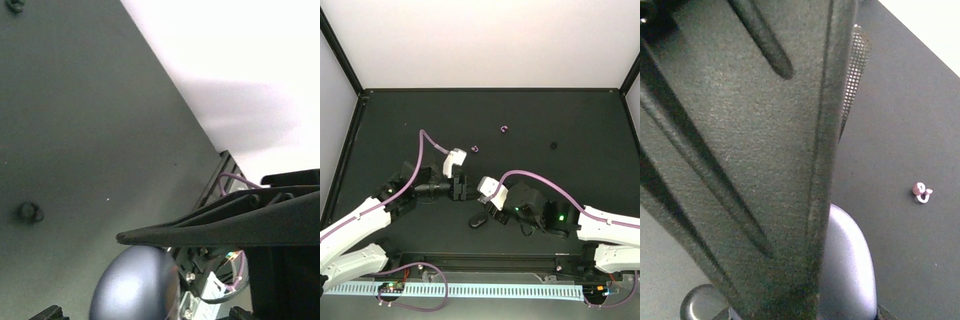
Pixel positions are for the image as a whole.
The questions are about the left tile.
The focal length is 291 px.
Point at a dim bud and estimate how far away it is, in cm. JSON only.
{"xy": [30, 212], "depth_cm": 30.1}
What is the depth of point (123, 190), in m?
0.41
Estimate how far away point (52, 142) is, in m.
0.36
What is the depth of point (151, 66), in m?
0.63
